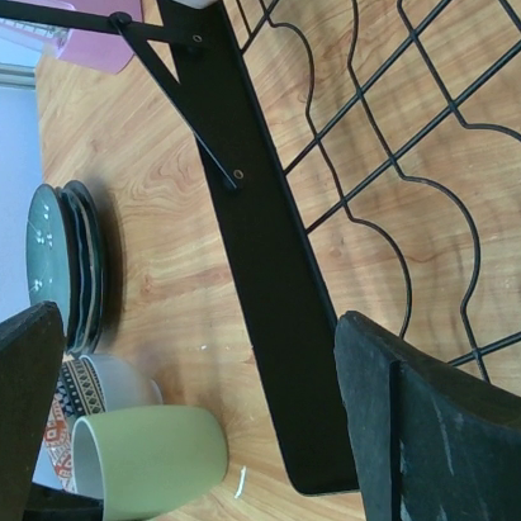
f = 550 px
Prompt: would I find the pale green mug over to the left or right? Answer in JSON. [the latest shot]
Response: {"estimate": "left"}

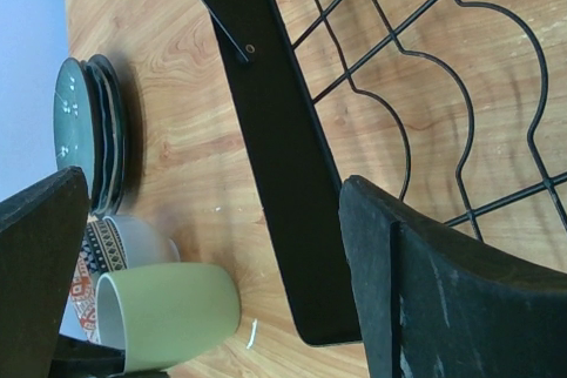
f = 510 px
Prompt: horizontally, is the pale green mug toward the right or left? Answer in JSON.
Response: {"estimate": "left"}

